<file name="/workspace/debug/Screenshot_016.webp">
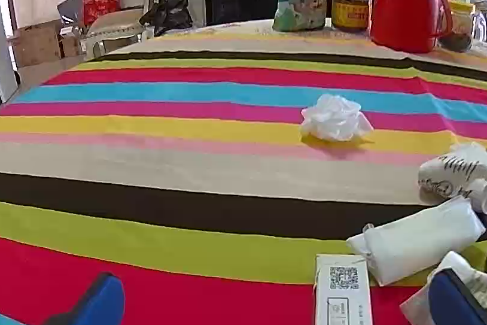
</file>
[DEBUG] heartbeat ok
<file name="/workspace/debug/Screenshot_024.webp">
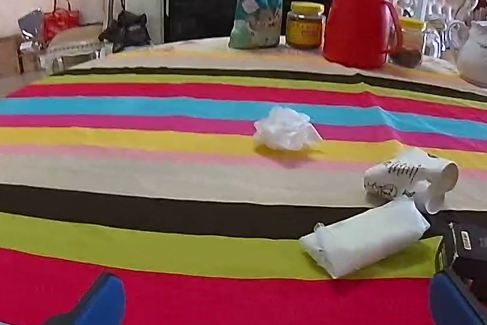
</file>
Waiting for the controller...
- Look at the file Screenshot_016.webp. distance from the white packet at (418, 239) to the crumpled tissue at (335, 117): 16.5 centimeters
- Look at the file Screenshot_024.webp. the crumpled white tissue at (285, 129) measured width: 4.6 centimeters
